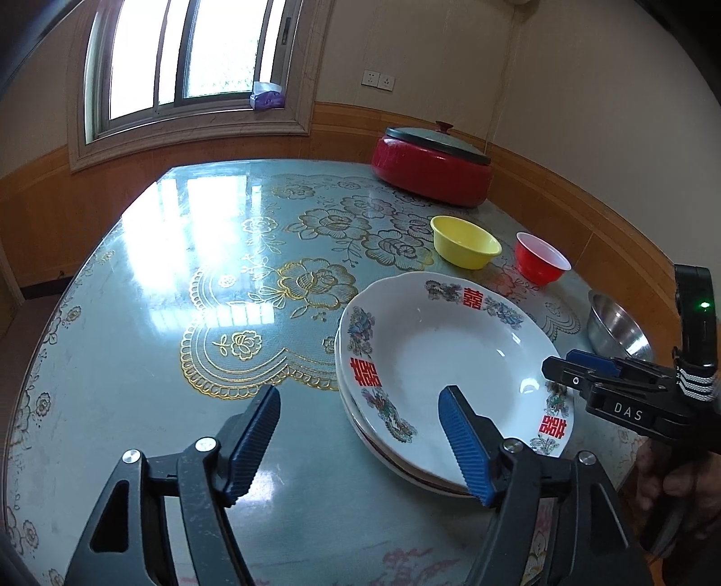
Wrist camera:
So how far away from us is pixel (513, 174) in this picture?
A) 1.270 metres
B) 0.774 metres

A

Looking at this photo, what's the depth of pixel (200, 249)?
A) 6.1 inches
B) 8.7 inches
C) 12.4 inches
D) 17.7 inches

C

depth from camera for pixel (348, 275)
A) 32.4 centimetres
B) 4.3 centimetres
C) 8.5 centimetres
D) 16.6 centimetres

A

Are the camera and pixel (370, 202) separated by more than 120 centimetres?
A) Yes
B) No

B

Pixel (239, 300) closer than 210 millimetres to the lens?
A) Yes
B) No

B

